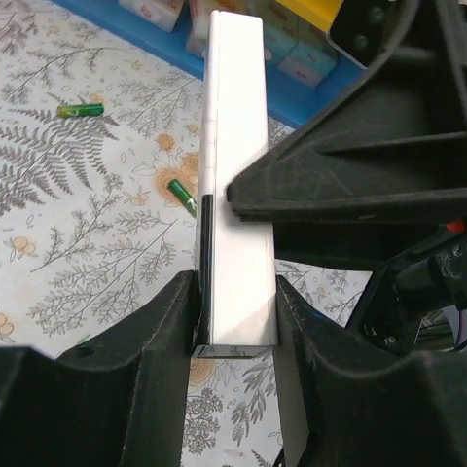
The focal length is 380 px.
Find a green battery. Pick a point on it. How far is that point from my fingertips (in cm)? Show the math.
Where the fingertips would meet: pixel (233, 283), depth ~ 14.9 cm
Green battery: pixel (85, 109), depth ~ 36.6 cm
Forward = object depth - fingertip depth = 36.6 - 14.9 = 21.7 cm
Right of the fingertips ~ -14.5 cm
Down from the fingertips ~ -14.1 cm
Distance = sqrt(forward**2 + right**2 + down**2) = sqrt(21.7**2 + (-14.5)**2 + (-14.1)**2) = 29.7 cm
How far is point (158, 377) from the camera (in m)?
0.079
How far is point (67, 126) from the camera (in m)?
0.358
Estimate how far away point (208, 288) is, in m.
0.119
